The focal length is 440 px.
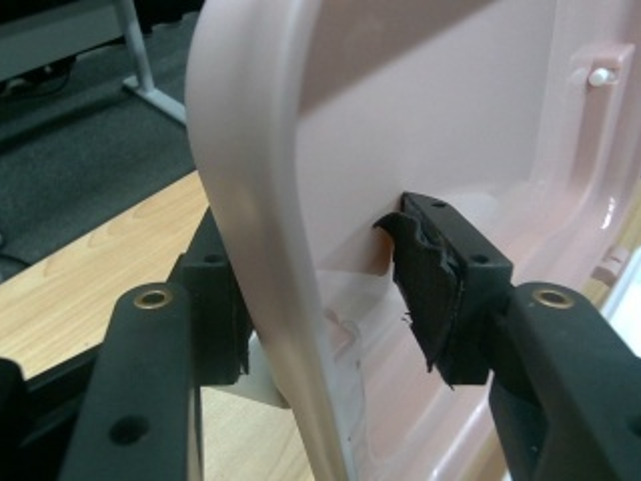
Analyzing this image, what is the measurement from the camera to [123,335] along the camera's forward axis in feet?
0.214

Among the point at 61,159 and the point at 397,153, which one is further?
the point at 61,159

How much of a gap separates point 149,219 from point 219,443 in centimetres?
21.9

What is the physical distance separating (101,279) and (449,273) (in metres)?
0.335

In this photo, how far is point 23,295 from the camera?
33.2cm

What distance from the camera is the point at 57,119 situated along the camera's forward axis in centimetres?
164.4

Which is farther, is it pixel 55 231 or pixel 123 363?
pixel 55 231

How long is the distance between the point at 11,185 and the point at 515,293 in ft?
5.544

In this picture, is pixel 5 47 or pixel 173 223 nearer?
pixel 173 223

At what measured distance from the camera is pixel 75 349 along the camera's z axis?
305 millimetres

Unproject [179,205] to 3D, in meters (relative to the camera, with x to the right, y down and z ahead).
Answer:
(-0.137, -0.034, 0.413)

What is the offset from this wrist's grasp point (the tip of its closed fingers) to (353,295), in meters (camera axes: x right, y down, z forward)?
(0.010, 0.020, 0.013)

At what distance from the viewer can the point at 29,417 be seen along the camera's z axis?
2.35 inches

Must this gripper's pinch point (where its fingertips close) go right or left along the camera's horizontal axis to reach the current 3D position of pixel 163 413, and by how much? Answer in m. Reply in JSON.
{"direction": "left", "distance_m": 0.017}

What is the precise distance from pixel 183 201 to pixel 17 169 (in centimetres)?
138.4

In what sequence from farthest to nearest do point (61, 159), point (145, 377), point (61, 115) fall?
1. point (61, 115)
2. point (61, 159)
3. point (145, 377)

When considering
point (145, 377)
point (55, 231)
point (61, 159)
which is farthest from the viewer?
point (61, 159)

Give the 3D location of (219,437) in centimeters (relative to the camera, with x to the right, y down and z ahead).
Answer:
(-6.4, 12.5, 27.1)

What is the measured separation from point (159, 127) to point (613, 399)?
1781 millimetres

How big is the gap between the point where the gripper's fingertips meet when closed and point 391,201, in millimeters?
33

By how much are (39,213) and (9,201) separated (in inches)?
5.13

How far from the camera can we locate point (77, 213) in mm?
1311

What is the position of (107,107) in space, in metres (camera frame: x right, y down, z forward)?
(-0.871, -0.544, 1.721)

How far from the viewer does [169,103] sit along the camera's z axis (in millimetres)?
1727

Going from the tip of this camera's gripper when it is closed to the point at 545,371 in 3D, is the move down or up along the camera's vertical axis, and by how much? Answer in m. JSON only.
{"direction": "down", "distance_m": 0.023}

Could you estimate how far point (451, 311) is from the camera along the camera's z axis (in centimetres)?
8.2

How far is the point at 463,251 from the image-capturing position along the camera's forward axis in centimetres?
8.5
